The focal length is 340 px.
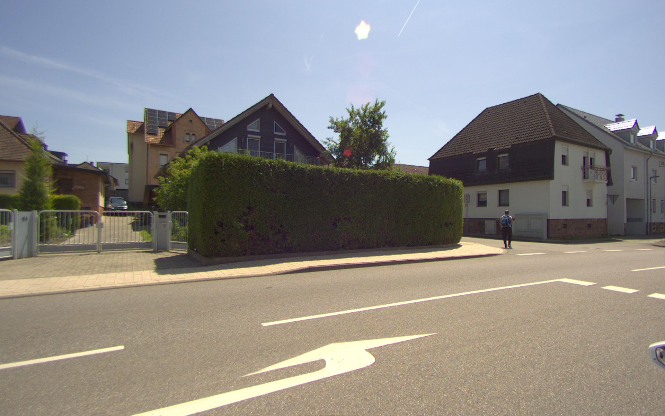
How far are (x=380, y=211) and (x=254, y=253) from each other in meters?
4.53

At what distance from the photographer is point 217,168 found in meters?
8.77

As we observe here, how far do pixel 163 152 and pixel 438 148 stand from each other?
3171cm

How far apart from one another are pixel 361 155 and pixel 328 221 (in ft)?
33.6

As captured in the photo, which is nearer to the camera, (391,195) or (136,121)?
(391,195)

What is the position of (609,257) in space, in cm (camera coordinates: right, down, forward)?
(922, 153, 1145)

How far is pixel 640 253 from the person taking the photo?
1320cm

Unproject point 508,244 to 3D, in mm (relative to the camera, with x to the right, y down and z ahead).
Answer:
(8313, 1580, 16317)

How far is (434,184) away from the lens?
13.3 meters

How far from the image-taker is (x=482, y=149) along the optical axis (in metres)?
27.7

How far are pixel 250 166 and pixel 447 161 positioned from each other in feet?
83.3

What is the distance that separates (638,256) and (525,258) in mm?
4934

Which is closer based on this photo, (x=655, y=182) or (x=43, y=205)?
(x=43, y=205)

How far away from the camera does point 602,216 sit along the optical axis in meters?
31.0

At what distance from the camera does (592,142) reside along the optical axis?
26.8 metres

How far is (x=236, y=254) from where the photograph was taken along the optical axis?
30.0ft

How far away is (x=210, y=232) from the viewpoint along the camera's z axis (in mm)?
8740

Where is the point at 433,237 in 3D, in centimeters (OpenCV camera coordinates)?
(379, 101, 1321)

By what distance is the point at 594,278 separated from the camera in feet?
25.6

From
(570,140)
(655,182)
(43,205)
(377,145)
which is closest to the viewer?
(43,205)

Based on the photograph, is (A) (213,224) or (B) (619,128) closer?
(A) (213,224)

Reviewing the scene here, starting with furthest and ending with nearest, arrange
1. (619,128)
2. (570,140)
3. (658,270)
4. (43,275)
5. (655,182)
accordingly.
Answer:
(655,182), (619,128), (570,140), (658,270), (43,275)

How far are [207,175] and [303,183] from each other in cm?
274
